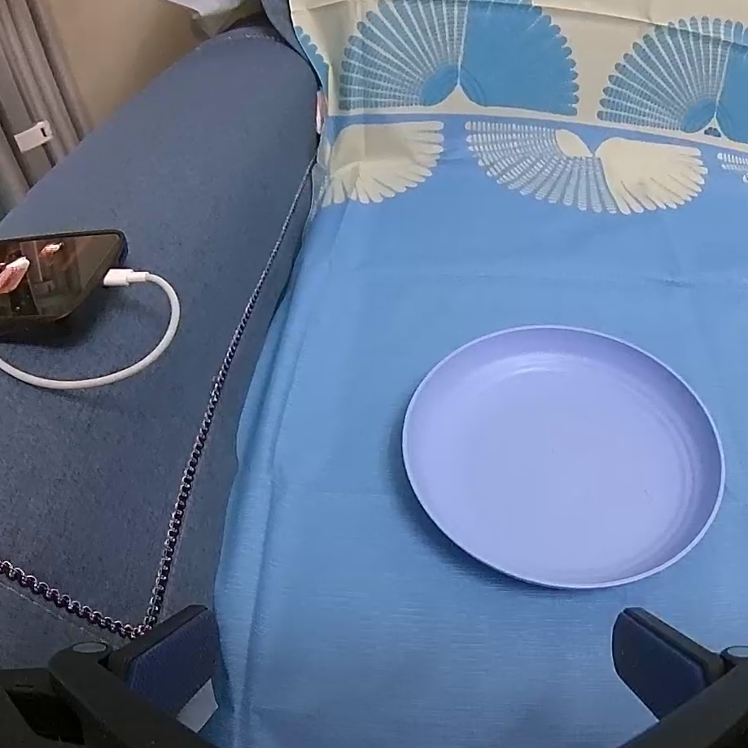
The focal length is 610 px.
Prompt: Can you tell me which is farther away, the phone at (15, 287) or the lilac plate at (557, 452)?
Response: The lilac plate is farther.

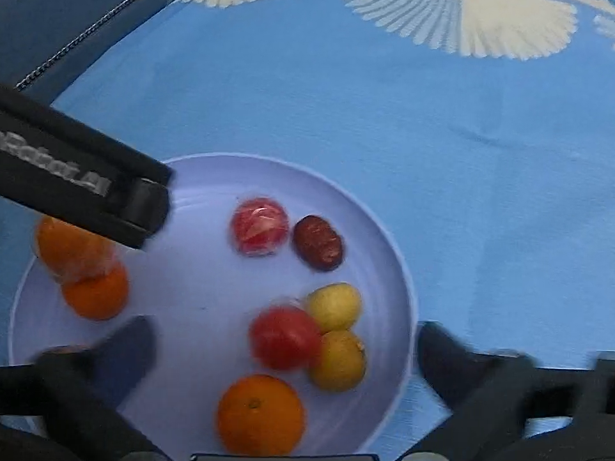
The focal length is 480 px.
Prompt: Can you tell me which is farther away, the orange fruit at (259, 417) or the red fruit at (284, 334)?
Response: The red fruit is farther.

